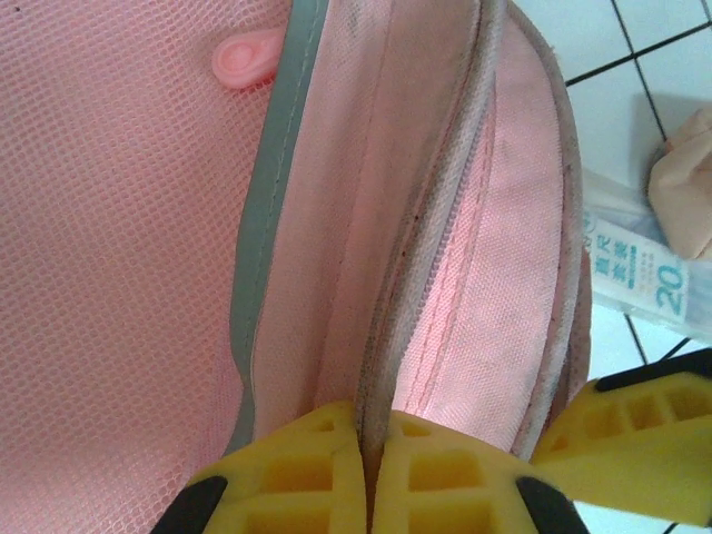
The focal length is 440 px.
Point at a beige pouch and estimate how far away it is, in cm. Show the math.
Pixel: (681, 184)
Edge pixels: (679, 128), (679, 255)
Apparent size = 255 - 128 = 127 px
Real size ≈ 8.6 cm
Distance = focal length · real size / apparent size = 440 · 8.6 / 127 = 29.8 cm
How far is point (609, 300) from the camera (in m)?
0.29
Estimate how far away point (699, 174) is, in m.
0.28
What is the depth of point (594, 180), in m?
0.29
